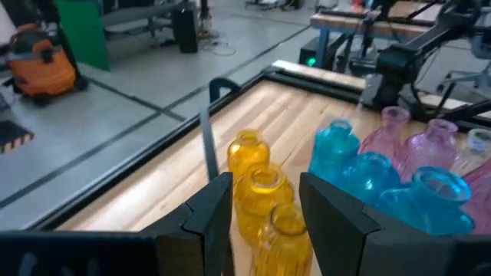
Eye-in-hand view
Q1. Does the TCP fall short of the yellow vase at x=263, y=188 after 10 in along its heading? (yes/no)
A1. no

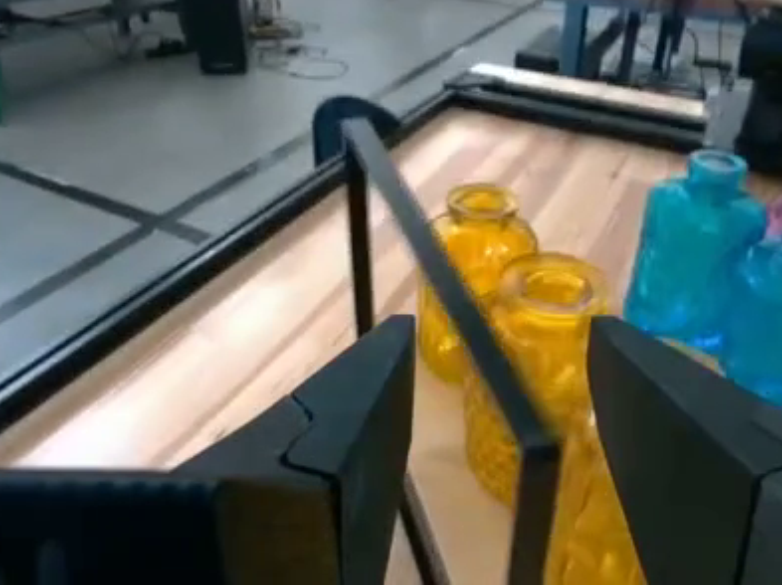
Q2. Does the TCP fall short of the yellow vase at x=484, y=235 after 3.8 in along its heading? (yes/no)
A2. yes

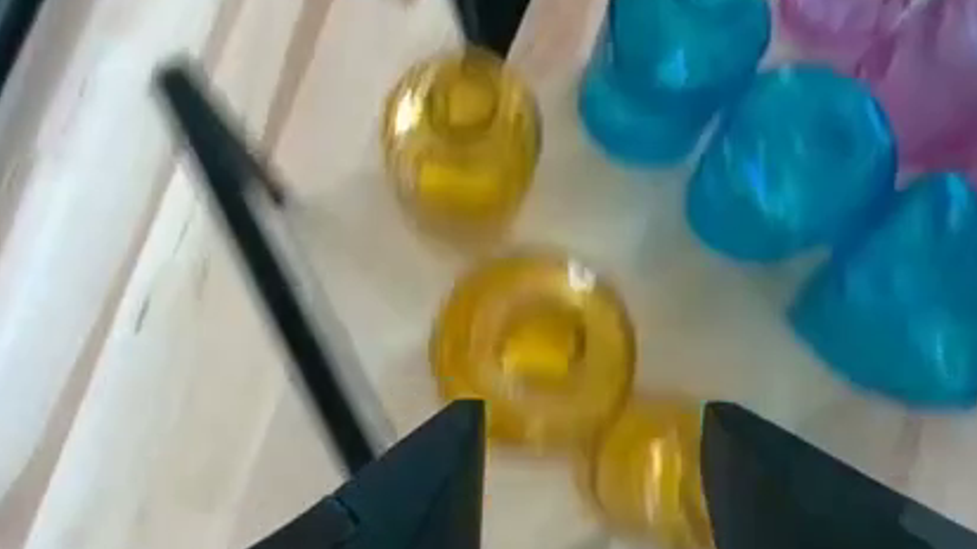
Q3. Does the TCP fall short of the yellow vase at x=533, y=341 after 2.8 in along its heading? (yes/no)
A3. yes

